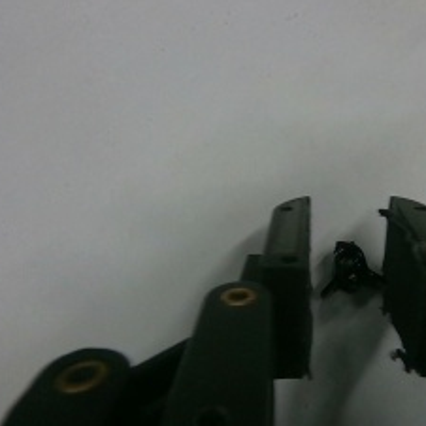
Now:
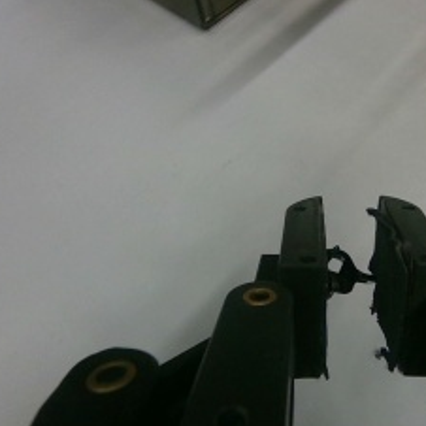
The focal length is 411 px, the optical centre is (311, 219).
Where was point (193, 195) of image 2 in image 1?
[246, 52]
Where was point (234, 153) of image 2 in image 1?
[301, 14]
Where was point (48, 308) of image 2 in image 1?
[58, 153]
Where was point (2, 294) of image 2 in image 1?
[7, 133]
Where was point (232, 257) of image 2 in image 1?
[289, 122]
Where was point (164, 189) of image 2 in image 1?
[213, 43]
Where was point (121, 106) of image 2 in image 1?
out of view
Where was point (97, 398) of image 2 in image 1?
on the gripper
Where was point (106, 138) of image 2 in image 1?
out of view
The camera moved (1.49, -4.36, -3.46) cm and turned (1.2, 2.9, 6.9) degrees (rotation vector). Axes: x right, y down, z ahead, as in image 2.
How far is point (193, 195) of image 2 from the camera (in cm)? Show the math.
In image 1: (246, 52)
Lens distortion: small
With the camera's turn undone = (246, 52) rotated by (-1.2, -2.9, -6.9) degrees = (206, 70)
Shift in y = 70 − 195 = -125 px
Pixels from centre = 70 − 219 = -149 px
Depth = (focal length × move down − pixels from centre × move ahead) ÷ shift = (411 × (-4.36) − (-149) × (-3.46)) ÷ (-125) = (-1791.96 − 515.54) ÷ (-125) = -2307.5 ÷ (-125) = 18.5 cm
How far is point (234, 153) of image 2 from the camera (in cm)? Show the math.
In image 1: (301, 14)
Lens distortion: small
With the camera's turn undone = (301, 14) rotated by (-1.2, -2.9, -6.9) degrees = (256, 28)
Shift in y = 28 − 153 = -125 px
Pixels from centre = 28 − 219 = -191 px
Depth = (focal length × move down − pixels from centre × move ahead) ÷ shift = (411 × (-4.36) − (-191) × (-3.46)) ÷ (-125) = (-1791.96 − 660.86) ÷ (-125) = -2452.82 ÷ (-125) = 19.6 cm
